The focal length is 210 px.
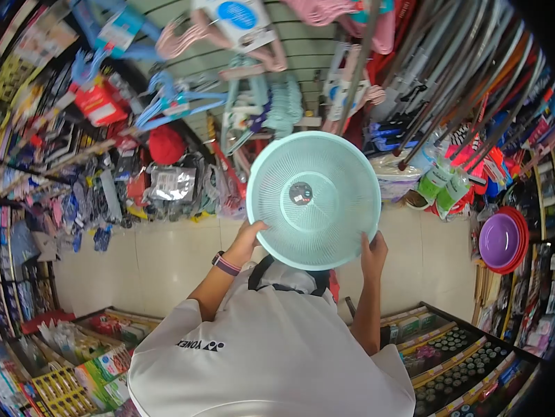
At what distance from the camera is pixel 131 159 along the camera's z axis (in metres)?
0.947

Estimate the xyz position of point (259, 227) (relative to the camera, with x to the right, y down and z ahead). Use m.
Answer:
(-0.037, 0.041, 0.449)

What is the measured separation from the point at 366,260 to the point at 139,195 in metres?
1.149

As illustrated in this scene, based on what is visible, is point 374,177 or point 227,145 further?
point 227,145

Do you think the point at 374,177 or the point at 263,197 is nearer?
the point at 374,177

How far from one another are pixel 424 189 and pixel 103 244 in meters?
2.482

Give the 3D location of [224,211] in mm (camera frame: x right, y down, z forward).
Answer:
(-336, 16, 1320)

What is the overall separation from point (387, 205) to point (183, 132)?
1.457 meters

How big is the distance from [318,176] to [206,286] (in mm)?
400

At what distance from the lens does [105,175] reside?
1.081m

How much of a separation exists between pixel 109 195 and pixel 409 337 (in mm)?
2341

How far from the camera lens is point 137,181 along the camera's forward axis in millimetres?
987

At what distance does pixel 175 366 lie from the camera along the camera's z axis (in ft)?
0.576

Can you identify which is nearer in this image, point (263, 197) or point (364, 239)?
point (364, 239)

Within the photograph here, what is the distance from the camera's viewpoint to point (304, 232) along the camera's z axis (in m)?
0.562

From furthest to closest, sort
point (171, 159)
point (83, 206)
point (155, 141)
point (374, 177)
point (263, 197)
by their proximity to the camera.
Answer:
point (83, 206) → point (171, 159) → point (155, 141) → point (263, 197) → point (374, 177)

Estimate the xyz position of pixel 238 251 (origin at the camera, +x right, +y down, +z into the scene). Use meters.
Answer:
(-0.083, 0.093, 0.450)

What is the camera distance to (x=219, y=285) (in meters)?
0.434

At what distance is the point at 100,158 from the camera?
107.3 cm

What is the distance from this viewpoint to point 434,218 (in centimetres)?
143.8

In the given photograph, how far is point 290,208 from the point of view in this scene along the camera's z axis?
56.7cm

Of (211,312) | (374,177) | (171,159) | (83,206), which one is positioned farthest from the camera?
(83,206)

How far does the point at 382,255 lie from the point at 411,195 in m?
0.911
